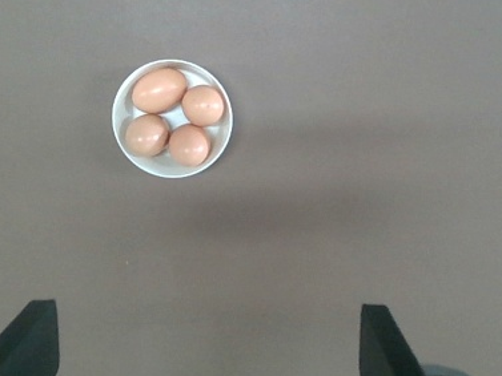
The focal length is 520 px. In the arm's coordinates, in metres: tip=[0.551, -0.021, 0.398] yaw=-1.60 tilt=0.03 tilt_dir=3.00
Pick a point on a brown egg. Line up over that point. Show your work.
Brown egg: at (160, 89)
Going straight down, the gripper lands at: (235, 131)
Gap right in the image ≈ -0.073 m
Gap up in the image ≈ 0.049 m
Image right, in the arm's axes = (cos(yaw), sin(yaw)) = (cos(-1.60), sin(-1.60)) = (-0.029, -1.000)
Image up, in the arm's axes = (-sin(yaw), cos(yaw)) = (1.000, -0.029)
Move = gap right * image right + gap up * image up = -0.073 * (-0.029, -1.000) + 0.049 * (1.000, -0.029) = (0.051, 0.072) m
Goal = tip + move = (0.551, -0.021) + (0.051, 0.072) = (0.602, 0.051) m
Distance to move = sqrt(0.051^2 + 0.072^2) = 0.088 m
Already lined up (within 0.02 m)? 0.088 >= 0.02, so no
